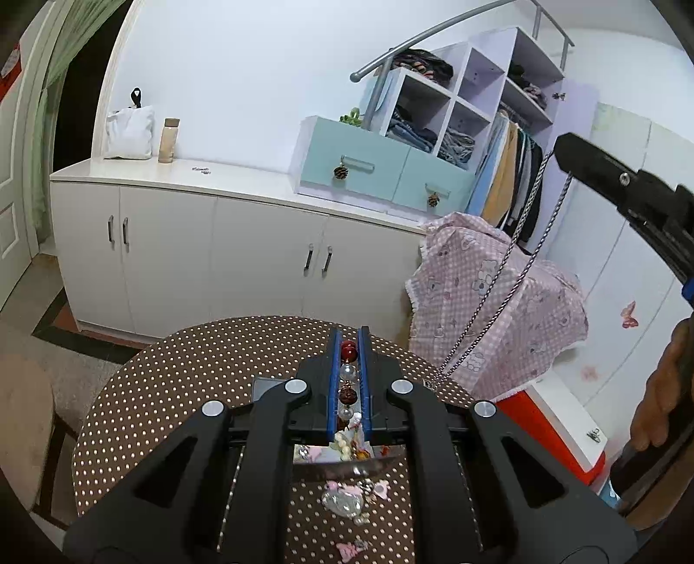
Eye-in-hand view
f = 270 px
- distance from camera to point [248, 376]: 12.0 in
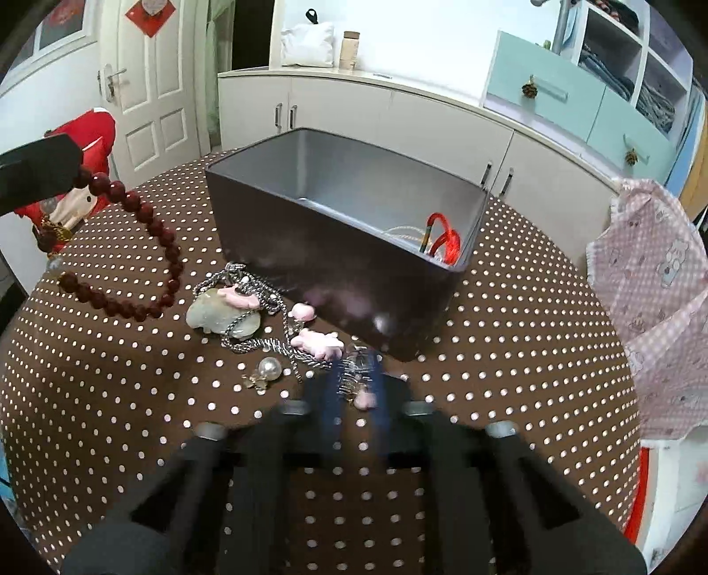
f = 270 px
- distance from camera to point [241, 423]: 4.1 in
